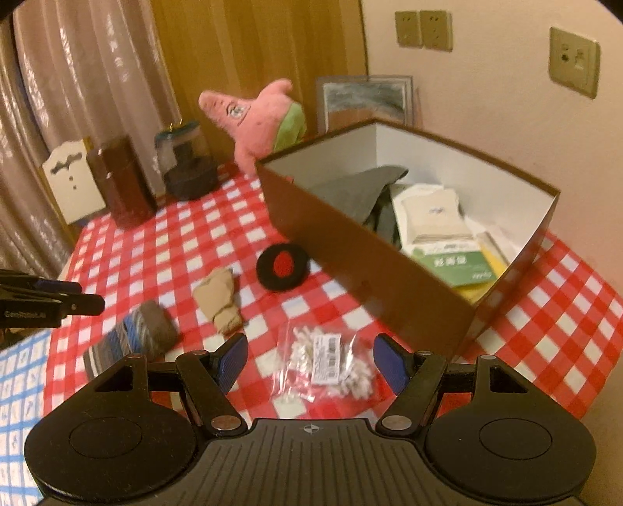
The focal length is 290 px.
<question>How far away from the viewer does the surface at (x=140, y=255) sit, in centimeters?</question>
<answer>47.0 cm</answer>
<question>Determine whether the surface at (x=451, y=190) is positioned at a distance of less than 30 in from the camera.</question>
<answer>yes</answer>
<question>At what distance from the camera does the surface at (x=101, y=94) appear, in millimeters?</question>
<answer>940 mm</answer>
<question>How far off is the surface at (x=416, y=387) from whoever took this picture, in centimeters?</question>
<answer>7.2 cm</answer>
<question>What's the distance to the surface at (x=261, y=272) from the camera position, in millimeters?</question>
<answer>383 mm</answer>
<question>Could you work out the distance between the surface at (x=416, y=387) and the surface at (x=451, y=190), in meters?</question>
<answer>0.396 m</answer>
